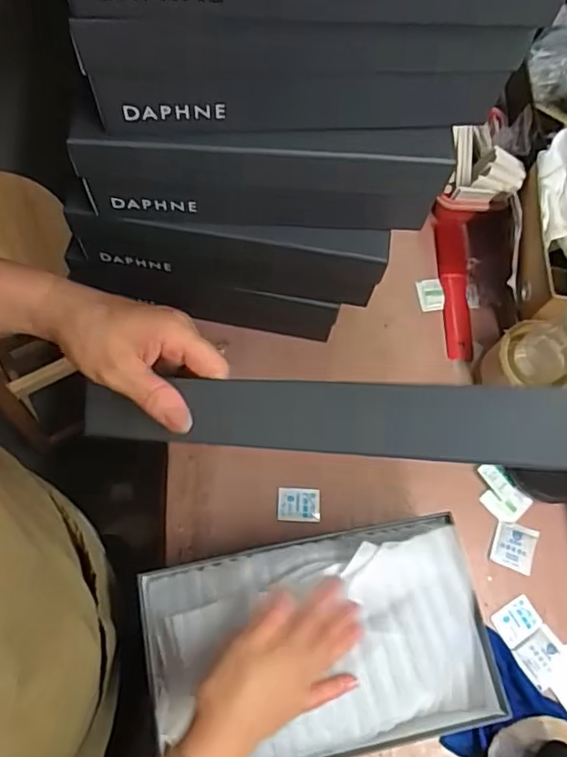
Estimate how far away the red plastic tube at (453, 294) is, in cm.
74.1
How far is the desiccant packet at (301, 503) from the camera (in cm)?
64.2
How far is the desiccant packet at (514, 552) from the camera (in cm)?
63.1
